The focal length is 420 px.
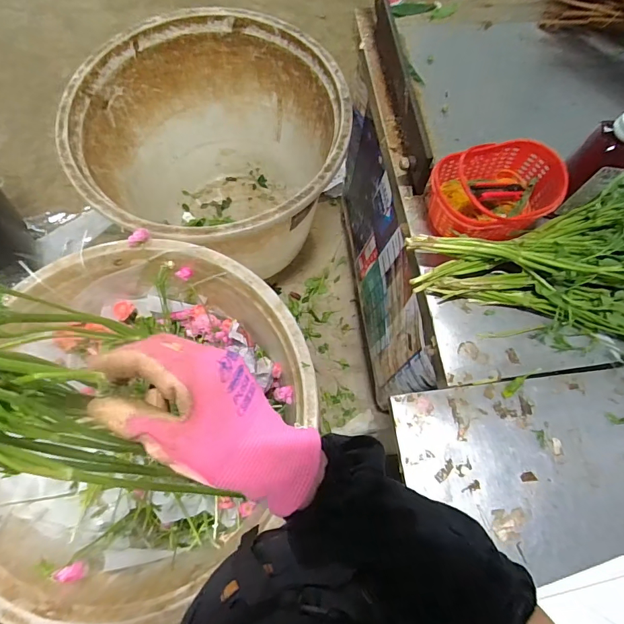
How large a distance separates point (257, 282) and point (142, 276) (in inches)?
12.18

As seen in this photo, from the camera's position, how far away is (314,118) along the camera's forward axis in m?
1.352

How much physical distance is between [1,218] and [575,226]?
4.802ft

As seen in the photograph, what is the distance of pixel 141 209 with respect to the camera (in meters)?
1.574

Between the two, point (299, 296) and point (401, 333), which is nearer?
point (401, 333)

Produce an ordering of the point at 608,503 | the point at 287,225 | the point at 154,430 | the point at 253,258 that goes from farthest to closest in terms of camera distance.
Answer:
the point at 253,258 > the point at 287,225 > the point at 608,503 > the point at 154,430

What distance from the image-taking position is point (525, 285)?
2.200ft

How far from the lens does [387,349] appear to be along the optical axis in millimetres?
1052

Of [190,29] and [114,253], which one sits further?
[190,29]

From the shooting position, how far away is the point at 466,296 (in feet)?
2.255

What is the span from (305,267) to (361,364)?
0.419m

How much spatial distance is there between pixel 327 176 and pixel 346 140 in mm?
122

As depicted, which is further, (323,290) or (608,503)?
(323,290)

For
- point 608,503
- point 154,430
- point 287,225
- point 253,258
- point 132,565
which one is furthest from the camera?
point 253,258

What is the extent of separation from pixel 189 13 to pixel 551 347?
52.32 inches

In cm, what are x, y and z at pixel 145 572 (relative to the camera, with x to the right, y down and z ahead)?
(-34.6, 54.2, 88.4)

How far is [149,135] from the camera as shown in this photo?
1.409 meters

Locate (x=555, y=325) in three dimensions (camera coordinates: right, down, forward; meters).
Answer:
(0.380, 0.021, 0.662)

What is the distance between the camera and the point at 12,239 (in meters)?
1.296

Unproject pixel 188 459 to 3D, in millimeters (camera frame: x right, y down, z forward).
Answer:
(-67, 80, 231)

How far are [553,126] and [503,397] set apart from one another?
0.666m

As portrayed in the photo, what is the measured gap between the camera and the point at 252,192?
1.678 metres

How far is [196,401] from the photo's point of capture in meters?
0.228
